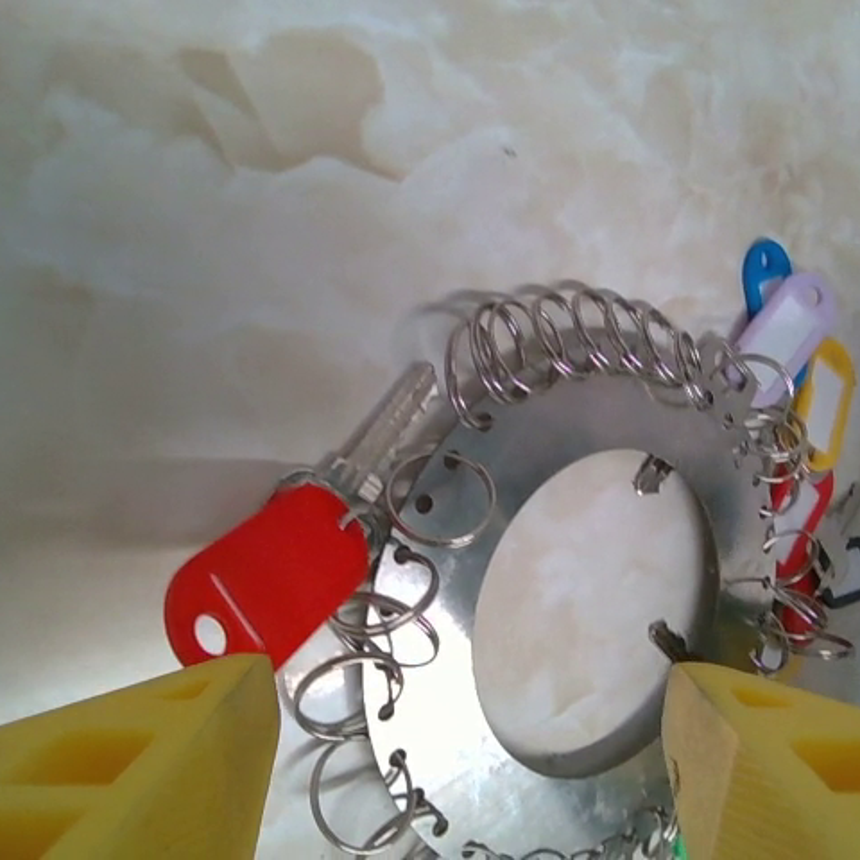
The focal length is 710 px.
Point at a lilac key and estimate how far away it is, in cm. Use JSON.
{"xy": [794, 321], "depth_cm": 22.0}
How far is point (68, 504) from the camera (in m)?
0.117
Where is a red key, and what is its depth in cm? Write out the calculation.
Pixel: (282, 572)
Endpoints: (178, 655), (353, 522)
Span in the image = sqrt((353 - 178)**2 + (655 - 522)**2) = 220 px
Physical span ~ 3.6 cm
Depth = focal length * physical span / span in the image = 710 * 3.6 / 220 = 11.6 cm
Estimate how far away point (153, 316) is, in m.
0.122
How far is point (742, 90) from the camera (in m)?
0.207
